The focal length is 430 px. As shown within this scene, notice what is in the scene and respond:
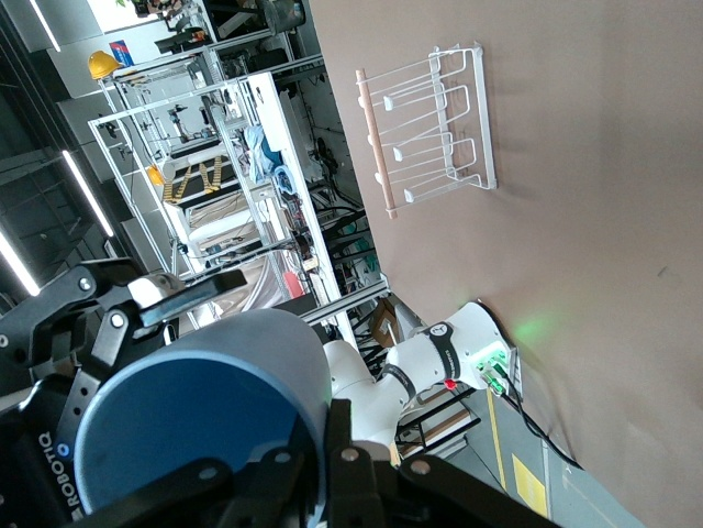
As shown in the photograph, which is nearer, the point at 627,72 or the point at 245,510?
the point at 245,510

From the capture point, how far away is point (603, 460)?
0.769m

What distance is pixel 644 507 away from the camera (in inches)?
28.12

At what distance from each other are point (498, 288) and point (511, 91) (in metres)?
0.410

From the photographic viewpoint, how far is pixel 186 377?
18.7 centimetres

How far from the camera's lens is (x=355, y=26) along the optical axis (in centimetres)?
104.4

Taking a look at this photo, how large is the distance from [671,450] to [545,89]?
1.774 feet

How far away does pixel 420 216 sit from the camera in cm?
112.4

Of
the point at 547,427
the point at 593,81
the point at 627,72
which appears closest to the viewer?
the point at 627,72

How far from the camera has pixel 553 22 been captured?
51.7 cm

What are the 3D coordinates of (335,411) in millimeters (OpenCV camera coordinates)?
(-6, 50, 147)

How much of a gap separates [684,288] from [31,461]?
0.627 metres

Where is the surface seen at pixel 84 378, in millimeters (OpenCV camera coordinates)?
(-151, 63, 236)

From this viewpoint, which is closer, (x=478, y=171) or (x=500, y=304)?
(x=478, y=171)

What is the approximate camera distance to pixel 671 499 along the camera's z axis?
64.6 cm

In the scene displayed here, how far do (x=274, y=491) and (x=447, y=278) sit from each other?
1.047 m

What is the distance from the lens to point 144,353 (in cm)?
24.8
